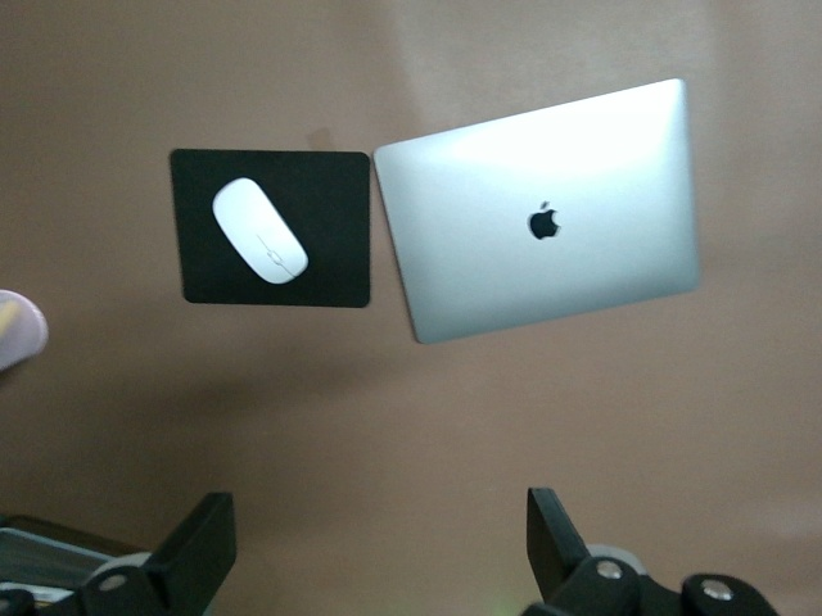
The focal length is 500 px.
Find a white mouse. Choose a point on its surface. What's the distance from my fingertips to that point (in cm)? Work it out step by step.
Where the fingertips would meet: at (383, 501), depth: about 16.4 cm
White mouse: at (249, 218), depth: about 49.7 cm
Ahead = object depth - fingertip depth = 49.7 - 16.4 = 33.3 cm
Right of the fingertips: about -15.5 cm
Down from the fingertips: about -15.7 cm
Distance = sqrt(ahead^2 + right^2 + down^2) = sqrt(33.3^2 + (-15.5)^2 + (-15.7)^2) = 39.9 cm
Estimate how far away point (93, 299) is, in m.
0.548
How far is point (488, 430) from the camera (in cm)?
57.8
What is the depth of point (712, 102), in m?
0.477
